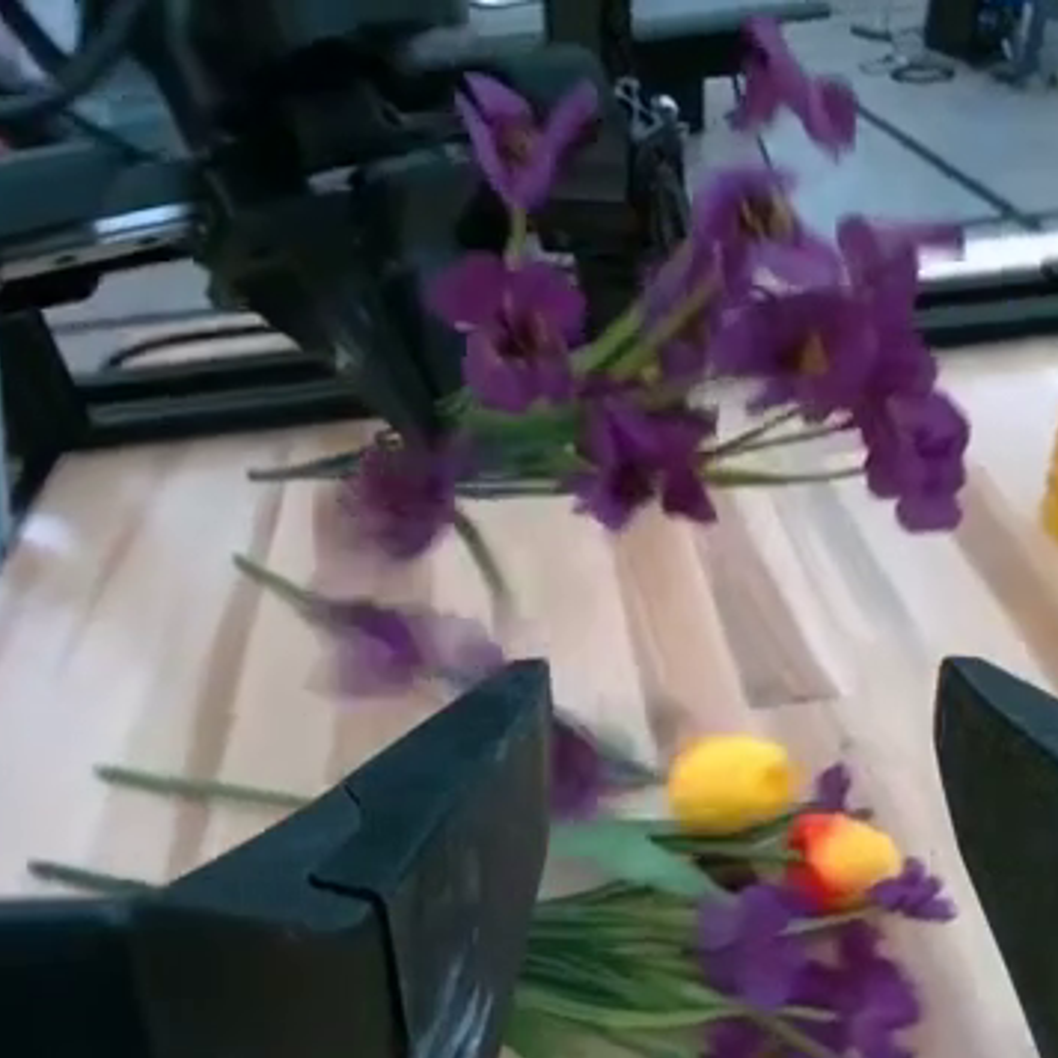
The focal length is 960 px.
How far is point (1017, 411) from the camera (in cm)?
59.2
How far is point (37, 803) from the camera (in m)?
0.384
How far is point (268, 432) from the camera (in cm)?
60.2
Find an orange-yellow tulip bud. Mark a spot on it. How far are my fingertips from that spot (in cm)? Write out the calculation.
Where the fingertips would meet: pixel (750, 703), depth ≈ 10.9 cm
Orange-yellow tulip bud: pixel (732, 780), depth ≈ 35.1 cm
Forward = object depth - fingertip depth = 35.1 - 10.9 = 24.2 cm
Right of the fingertips ≈ 1.7 cm
Down from the fingertips ≈ 6.9 cm
Total distance = sqrt(forward^2 + right^2 + down^2) = sqrt(24.2^2 + 1.7^2 + 6.9^2) = 25.2 cm
